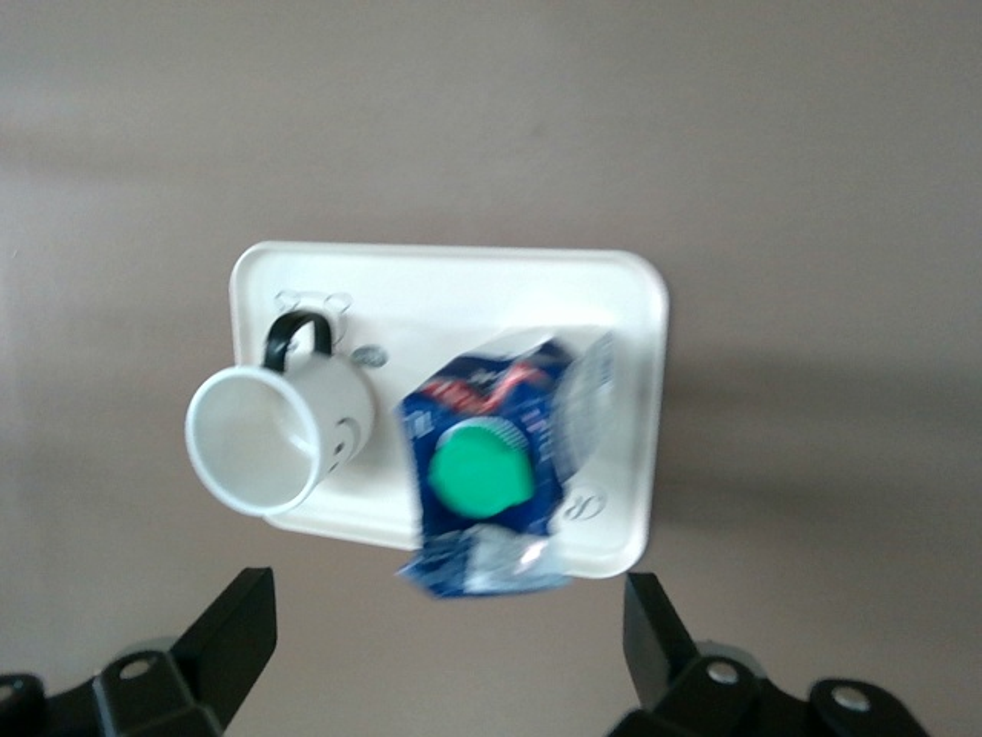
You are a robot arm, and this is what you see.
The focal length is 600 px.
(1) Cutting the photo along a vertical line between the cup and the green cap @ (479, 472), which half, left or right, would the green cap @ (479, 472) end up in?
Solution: right
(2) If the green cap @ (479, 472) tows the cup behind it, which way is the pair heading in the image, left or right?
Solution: right
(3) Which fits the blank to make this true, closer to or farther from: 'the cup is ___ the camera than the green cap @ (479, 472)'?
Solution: farther from
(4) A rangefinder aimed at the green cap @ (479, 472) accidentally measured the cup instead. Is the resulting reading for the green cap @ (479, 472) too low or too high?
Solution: too high
